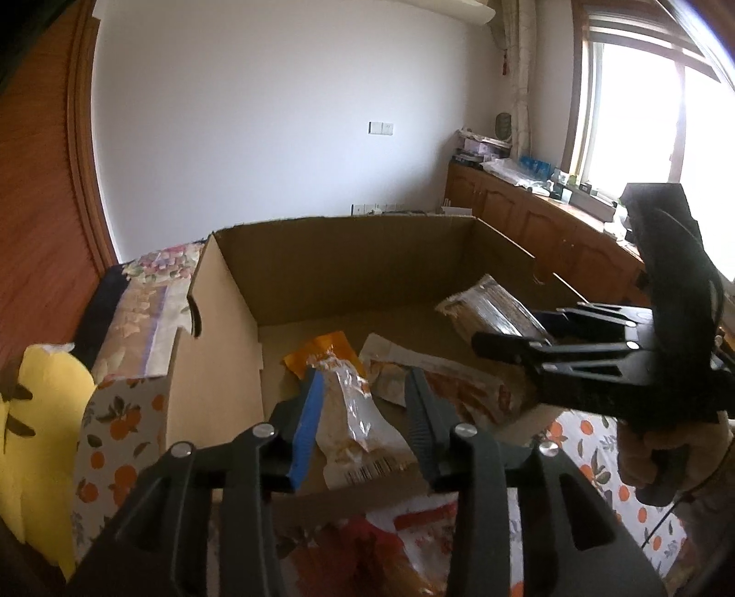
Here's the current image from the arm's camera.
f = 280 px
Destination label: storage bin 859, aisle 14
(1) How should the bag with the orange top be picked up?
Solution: Gently, without squeezing or tearing it.
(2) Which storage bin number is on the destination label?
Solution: Bin 859
(3) I want the depth gap: how far behind the point at <183, 363> is the point at <158, 229>? Use a full sentence.
Solution: Behind the point at <183, 363>, at a greater camera distance, sits the point at <158, 229>, by 54.2 inches.
(4) What's the camera's distance to the point at <545, 168>? Use a full sentence.
Solution: From where the picture was taken, the point at <545, 168> is about 55.3 inches away.
(5) How far is the open cardboard box near <220, 349> from where the picture was taken? Use a full sentence.
Solution: The depth at the open cardboard box near <220, 349> is 7.3 inches.
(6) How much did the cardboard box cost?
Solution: Can't tell from the photo.
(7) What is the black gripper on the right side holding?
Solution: It is holding a shiny plastic package.
